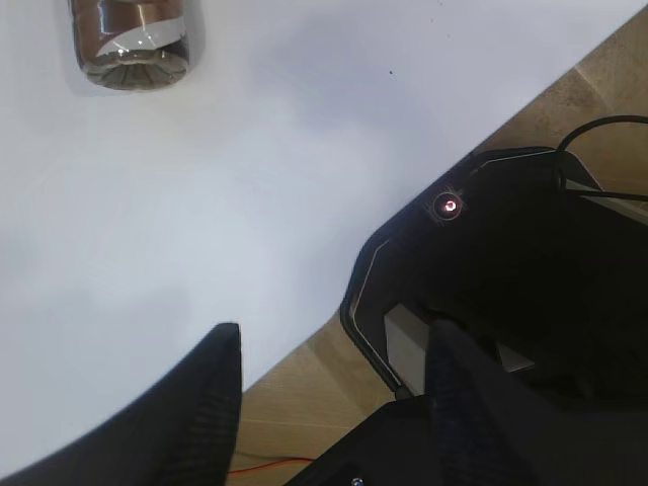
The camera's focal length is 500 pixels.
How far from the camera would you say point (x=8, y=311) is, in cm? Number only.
30.9

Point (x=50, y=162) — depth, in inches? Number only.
12.1

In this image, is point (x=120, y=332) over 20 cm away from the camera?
Yes.

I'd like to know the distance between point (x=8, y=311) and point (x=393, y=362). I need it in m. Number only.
0.733

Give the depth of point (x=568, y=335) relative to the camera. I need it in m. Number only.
0.507

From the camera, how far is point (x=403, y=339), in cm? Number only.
84.6

